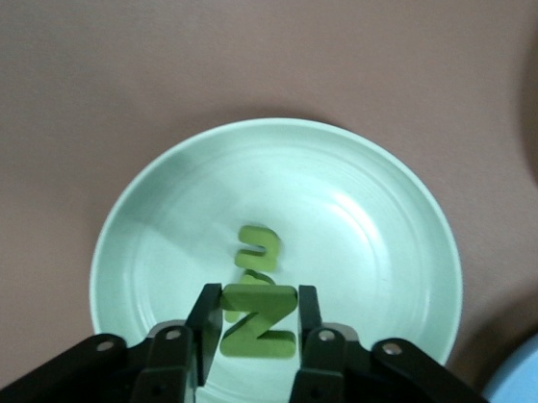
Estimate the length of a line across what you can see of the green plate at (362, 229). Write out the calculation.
Real size ≈ 17.8 cm
Edge pixels: (104, 226), (455, 245)
Size in the image = sqrt((455 - 104)^2 + (245 - 226)^2) = 352 px
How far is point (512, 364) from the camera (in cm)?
22.0
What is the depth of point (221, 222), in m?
0.209
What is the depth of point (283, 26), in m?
0.198
